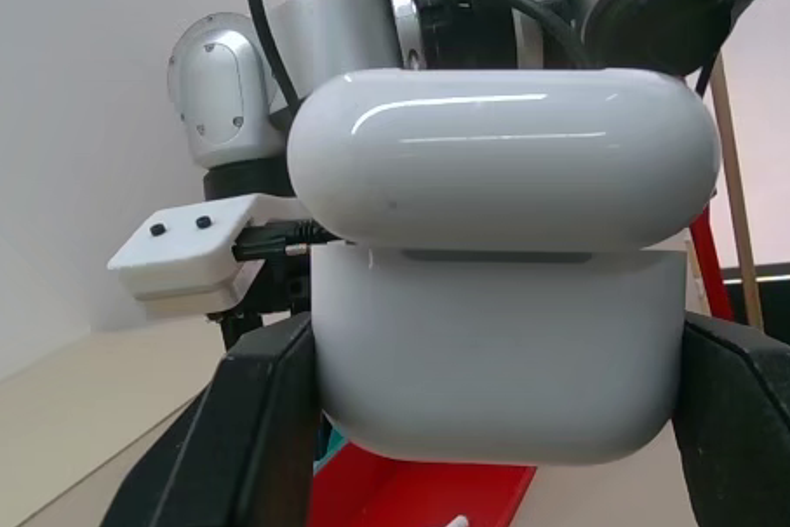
1. how wide would u say the white case @ x=486, y=226 is
No need to be exact.
Approximately 5 centimetres
